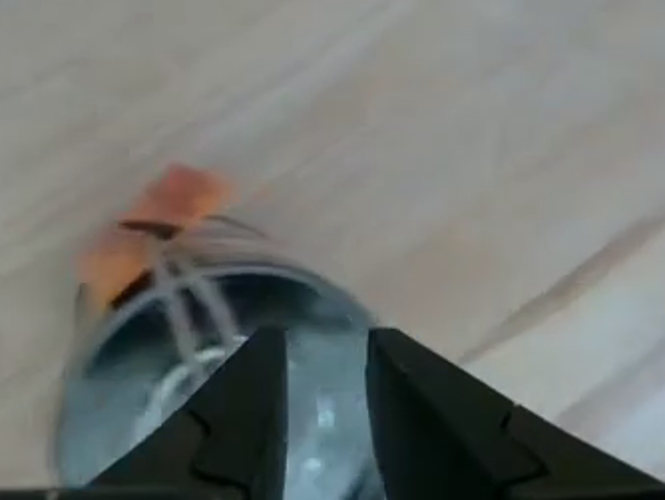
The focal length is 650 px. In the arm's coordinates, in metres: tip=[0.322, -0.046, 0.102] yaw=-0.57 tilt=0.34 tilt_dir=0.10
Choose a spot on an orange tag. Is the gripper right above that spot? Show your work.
Orange tag: at (188, 196)
Where the gripper would land: (205, 248)
Error right in the image ≈ -0.006 m
Error up in the image ≈ 0.018 m
Image right, in the arm's axes = (cos(yaw), sin(yaw)) = (cos(-0.57), sin(-0.57)) = (0.842, -0.540)
Image up, in the arm's axes = (-sin(yaw), cos(yaw)) = (0.540, 0.842)
Move = error right · image right + error up · image up = -0.006 · (0.842, -0.540) + 0.018 · (0.540, 0.842) = (0.005, 0.018) m
Goal = tip + move = (0.322, -0.046) + (0.005, 0.018) = (0.327, -0.028) m
Length of the move = √(0.005² + 0.018²) = 0.019 m
Lined up (within 0.02 m)? 0.019 < 0.02, so yes
